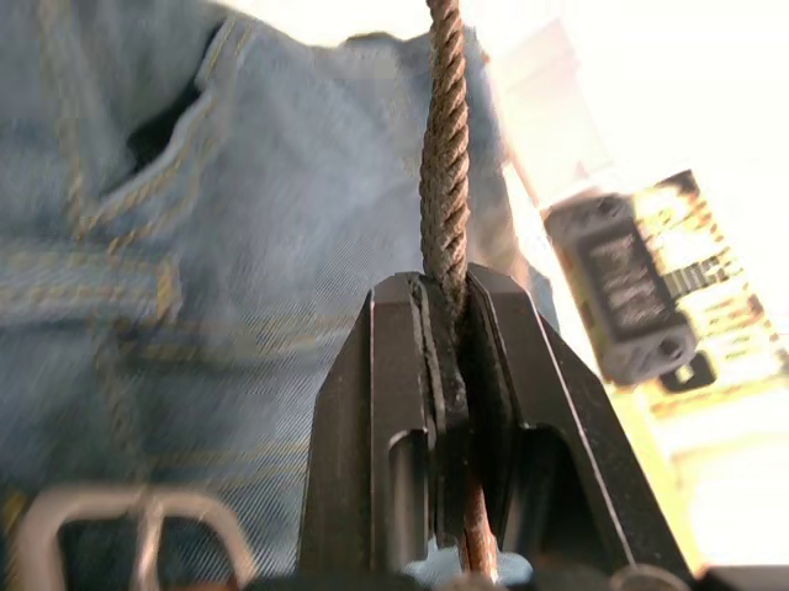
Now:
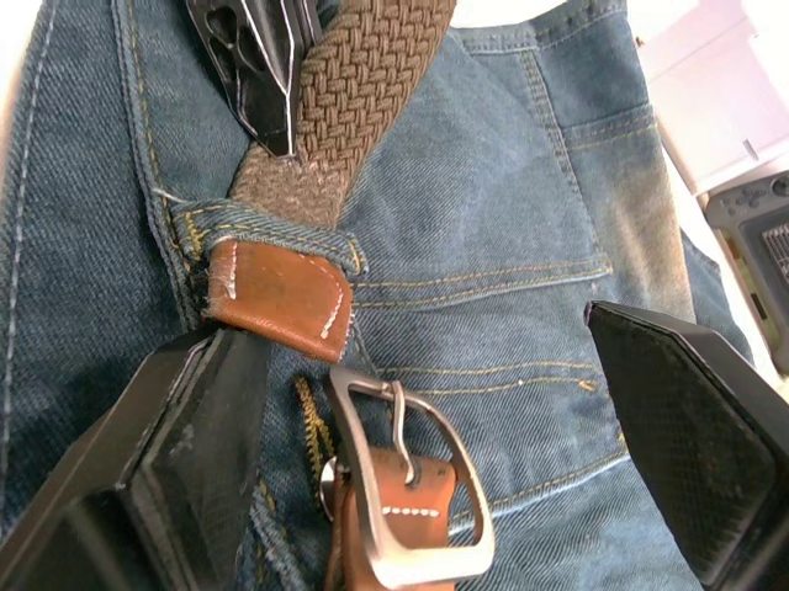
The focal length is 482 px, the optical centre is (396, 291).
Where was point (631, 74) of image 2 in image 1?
[486, 112]
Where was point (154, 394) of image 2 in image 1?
on the gripper
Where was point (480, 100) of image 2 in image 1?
[332, 124]
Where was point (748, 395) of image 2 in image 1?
on the gripper
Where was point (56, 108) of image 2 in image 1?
out of view
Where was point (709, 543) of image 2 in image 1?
on the gripper
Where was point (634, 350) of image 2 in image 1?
on the gripper
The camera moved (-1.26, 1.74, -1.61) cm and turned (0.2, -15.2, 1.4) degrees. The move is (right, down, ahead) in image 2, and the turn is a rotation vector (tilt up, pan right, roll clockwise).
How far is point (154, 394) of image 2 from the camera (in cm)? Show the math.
Same point in image 1: it moves with the camera, so can't triangulate
Depth ≈ 6.3 cm
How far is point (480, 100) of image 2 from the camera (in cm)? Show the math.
Same point in image 1: (332, 124)
Lens distortion: small
Without the rotation = (332, 124) rotated by (-0.2, 15.2, -1.4) degrees = (457, 126)
Parallax in y = 126 − 100 = 26 px
Pixels from centre = 126 − 291 = -165 px
Depth = (focal length × move down − pixels from centre × move ahead) ÷ parallax = (482 × 1.74 − (-165) × (-1.61)) ÷ 26 = (838.68 − 265.65) ÷ 26 = 573.03 ÷ 26 = 22.0 cm
